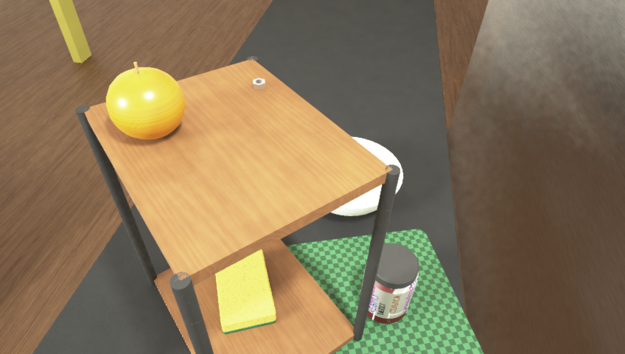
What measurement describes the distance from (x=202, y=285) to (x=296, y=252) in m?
0.157

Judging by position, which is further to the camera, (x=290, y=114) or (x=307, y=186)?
(x=290, y=114)

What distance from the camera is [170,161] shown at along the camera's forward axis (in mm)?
368

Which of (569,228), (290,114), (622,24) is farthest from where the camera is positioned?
(569,228)

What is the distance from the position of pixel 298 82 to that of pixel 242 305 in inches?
26.22

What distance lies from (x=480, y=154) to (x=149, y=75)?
1.554m

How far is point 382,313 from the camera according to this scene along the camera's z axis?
0.576 m

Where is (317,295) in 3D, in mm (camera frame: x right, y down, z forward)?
(7, 175, 614)

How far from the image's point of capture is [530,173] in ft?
3.824

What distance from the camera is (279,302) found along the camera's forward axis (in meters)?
0.605

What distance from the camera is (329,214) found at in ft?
2.457

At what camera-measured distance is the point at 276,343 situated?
55.9 centimetres

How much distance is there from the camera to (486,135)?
5.395 ft

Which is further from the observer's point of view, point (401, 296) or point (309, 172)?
point (401, 296)

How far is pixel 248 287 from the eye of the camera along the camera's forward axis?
1.934 feet

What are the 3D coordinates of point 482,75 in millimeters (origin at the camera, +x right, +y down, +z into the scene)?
(747, -446, 1828)

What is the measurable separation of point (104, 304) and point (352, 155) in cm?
45.9
